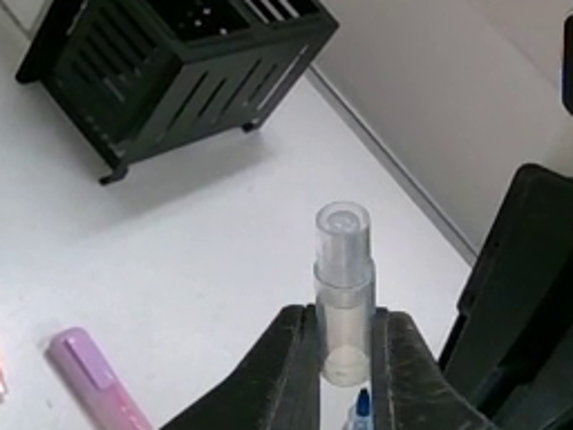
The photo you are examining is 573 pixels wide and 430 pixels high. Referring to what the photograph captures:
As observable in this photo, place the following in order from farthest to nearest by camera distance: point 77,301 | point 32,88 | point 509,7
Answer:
1. point 509,7
2. point 32,88
3. point 77,301

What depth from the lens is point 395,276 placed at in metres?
0.77

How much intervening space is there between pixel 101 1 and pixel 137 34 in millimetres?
36

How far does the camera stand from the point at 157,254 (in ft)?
2.08

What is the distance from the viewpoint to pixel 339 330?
144mm

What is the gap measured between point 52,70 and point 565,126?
0.48m

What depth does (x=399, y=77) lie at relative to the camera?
35.88 inches

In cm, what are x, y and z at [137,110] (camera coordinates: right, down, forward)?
(-9.9, -7.0, 61.0)

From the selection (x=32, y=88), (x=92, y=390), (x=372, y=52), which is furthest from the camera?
(x=372, y=52)

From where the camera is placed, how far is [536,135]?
2.775ft

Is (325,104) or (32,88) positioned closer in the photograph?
(32,88)

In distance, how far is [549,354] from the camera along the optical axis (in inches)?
8.84

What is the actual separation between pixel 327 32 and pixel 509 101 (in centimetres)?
24.4

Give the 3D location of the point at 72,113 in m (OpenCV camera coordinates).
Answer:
(-0.154, -0.074, 0.662)

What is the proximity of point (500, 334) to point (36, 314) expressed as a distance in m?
0.39

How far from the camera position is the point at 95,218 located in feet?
2.04

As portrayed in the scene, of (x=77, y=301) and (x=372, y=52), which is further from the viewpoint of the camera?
(x=372, y=52)

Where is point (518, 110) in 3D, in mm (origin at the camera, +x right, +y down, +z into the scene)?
(229, -103, 850)

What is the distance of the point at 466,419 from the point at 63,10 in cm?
57.8

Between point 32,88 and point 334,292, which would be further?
point 32,88

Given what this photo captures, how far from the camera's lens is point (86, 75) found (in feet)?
2.08

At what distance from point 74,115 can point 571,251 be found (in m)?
0.50

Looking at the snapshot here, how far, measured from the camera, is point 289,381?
106mm
